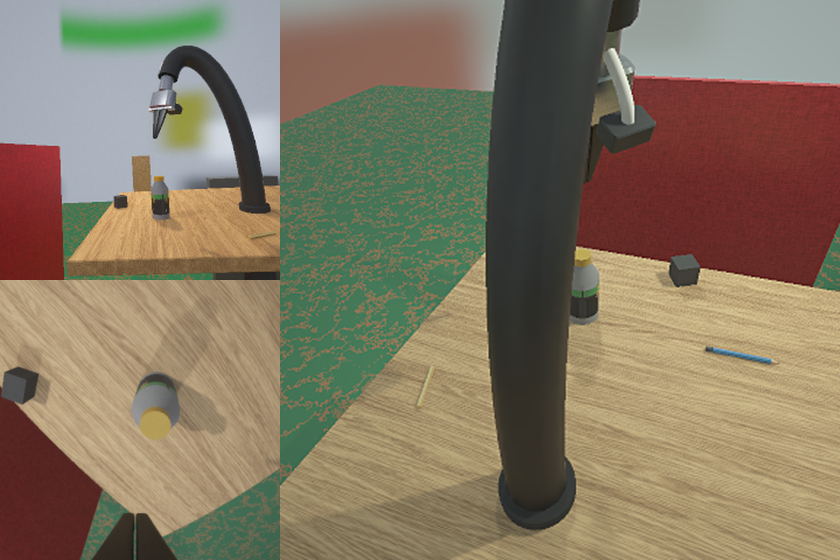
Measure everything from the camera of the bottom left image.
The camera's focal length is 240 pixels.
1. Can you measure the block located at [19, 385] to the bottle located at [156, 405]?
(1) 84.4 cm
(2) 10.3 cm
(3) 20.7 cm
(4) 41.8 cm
3
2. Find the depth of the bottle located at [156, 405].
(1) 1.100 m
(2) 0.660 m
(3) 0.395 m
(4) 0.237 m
4
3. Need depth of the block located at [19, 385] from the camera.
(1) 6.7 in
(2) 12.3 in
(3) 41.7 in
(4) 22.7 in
2
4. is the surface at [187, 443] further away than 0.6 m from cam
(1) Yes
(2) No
2
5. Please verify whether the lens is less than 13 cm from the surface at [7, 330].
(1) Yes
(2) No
2
